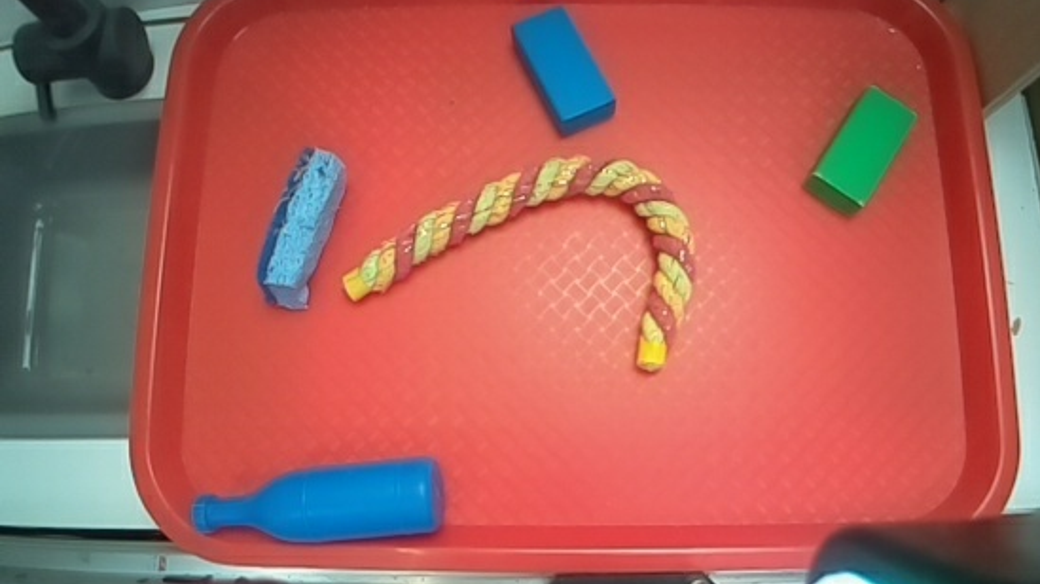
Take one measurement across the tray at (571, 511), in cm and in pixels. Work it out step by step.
Actual size ≈ 39.9 cm
Edge pixels: (146, 265), (999, 265)
Size in the image = 999 - 146 = 853 px
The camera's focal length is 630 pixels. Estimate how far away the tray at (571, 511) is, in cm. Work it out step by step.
Depth = focal length × actual size / size in the image = 630 × 39.9 / 853 = 29.5 cm
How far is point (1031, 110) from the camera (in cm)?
31.2
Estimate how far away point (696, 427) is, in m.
0.29
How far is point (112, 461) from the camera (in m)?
0.28
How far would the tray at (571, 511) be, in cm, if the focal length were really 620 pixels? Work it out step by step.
Depth = focal length × actual size / size in the image = 620 × 39.9 / 853 = 29.0 cm
